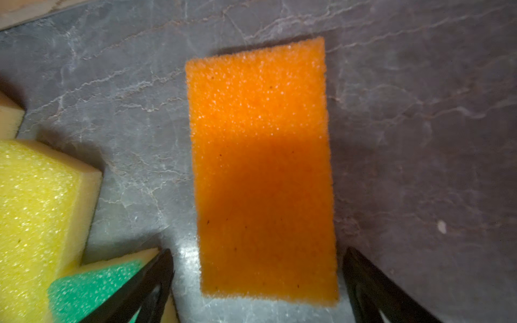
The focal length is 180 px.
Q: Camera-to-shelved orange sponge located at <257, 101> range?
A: 8.8 centimetres.
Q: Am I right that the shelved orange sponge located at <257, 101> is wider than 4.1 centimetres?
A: Yes.
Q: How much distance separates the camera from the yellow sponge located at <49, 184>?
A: 10.9 centimetres.
